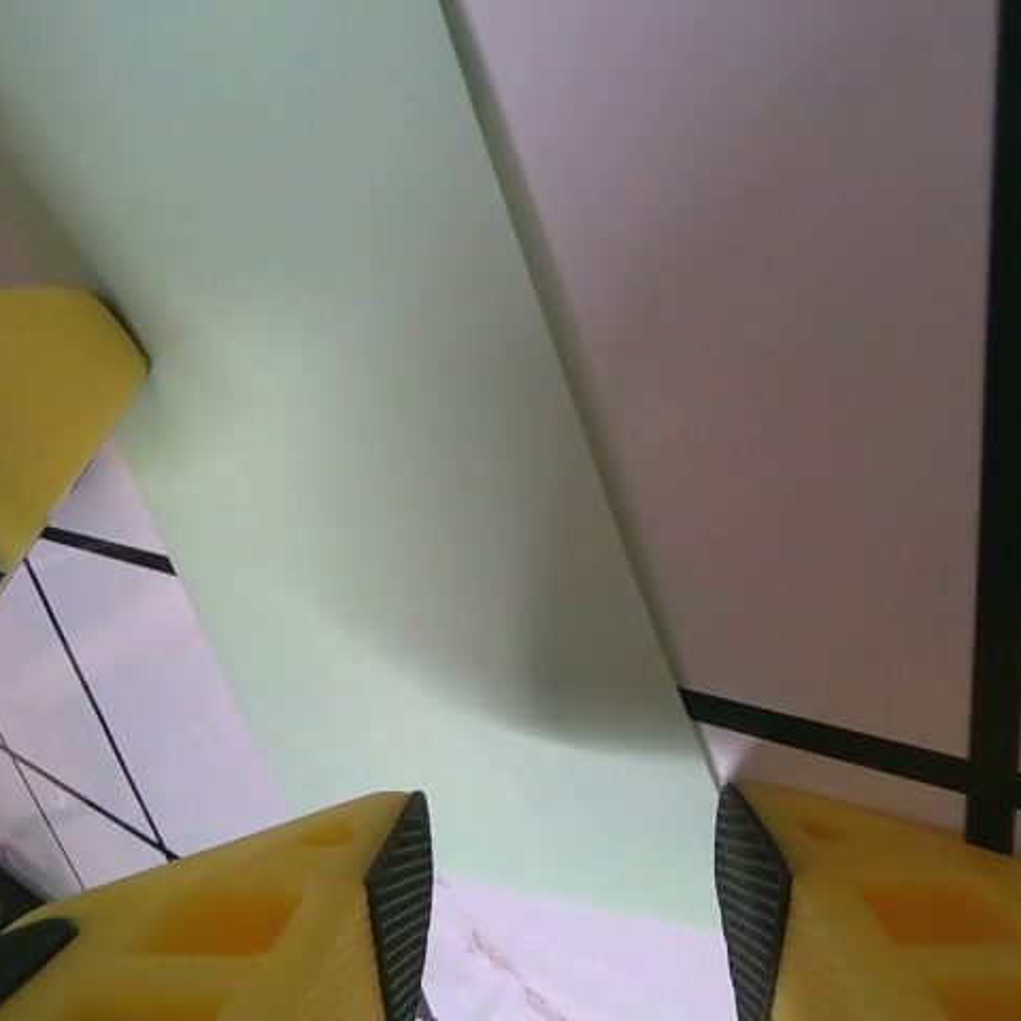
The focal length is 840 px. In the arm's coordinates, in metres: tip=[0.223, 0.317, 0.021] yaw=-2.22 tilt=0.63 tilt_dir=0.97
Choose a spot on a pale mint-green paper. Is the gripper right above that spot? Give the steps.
Pale mint-green paper: at (356, 445)
Where the gripper would land: (623, 775)
Gap right in the picture ≈ -0.037 m
Gap up in the picture ≈ 0.034 m
Picture right, in the arm's axes = (cos(yaw), sin(yaw)) = (cos(-2.22), sin(-2.22)) = (-0.605, -0.797)
Picture up, in the arm's axes = (-sin(yaw), cos(yaw)) = (0.797, -0.605)
Move = gap right * picture right + gap up * picture up = -0.037 * (-0.605, -0.797) + 0.034 * (0.797, -0.605) = (0.049, 0.009) m
New position = tip + move = (0.223, 0.317) + (0.049, 0.009) = (0.272, 0.326) m
Distance to move = sqrt(0.049^2 + 0.009^2) = 0.050 m
Lined up (within 0.02 m)? 0.050 >= 0.02, so no
